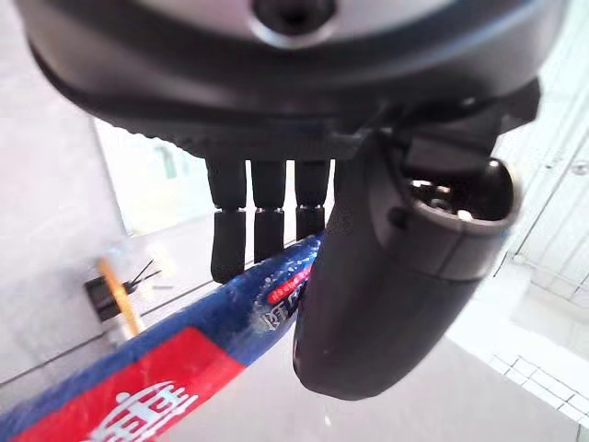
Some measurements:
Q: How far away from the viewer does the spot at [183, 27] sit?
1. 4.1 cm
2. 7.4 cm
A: 1.
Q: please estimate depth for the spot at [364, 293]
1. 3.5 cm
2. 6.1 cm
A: 2.
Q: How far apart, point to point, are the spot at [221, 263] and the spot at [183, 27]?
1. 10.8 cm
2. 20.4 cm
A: 1.
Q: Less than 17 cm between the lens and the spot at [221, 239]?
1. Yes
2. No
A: 1.
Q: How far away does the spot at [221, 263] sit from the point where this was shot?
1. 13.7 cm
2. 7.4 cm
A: 1.
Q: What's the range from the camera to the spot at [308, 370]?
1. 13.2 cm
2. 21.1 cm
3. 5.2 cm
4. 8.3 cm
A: 4.
